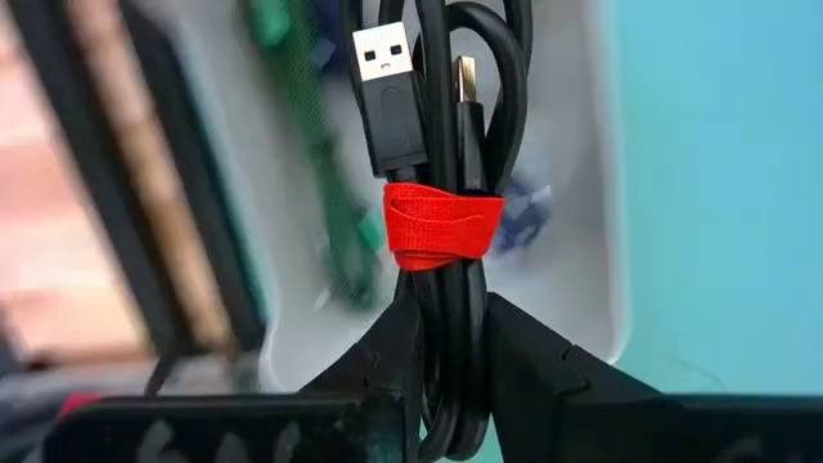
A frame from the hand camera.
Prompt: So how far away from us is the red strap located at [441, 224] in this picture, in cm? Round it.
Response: The red strap located at [441, 224] sits about 9 centimeters away.

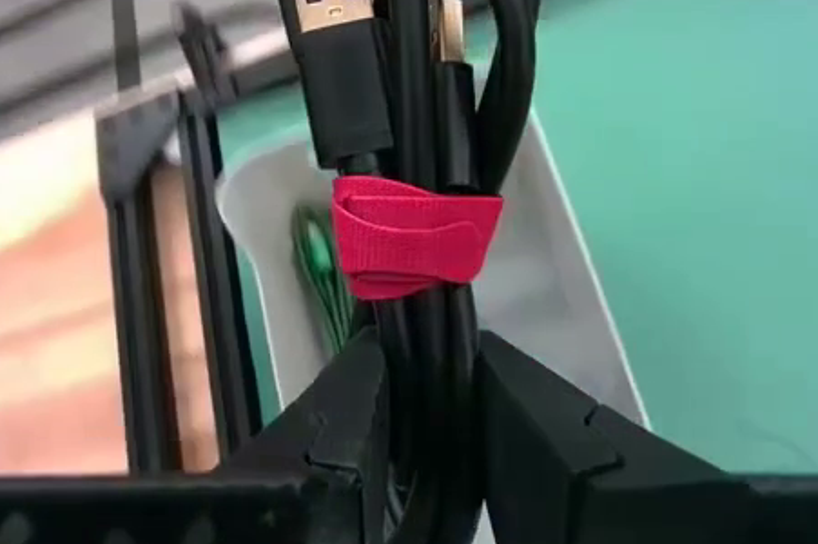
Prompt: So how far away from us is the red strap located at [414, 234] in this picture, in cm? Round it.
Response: The red strap located at [414, 234] sits about 9 centimeters away.

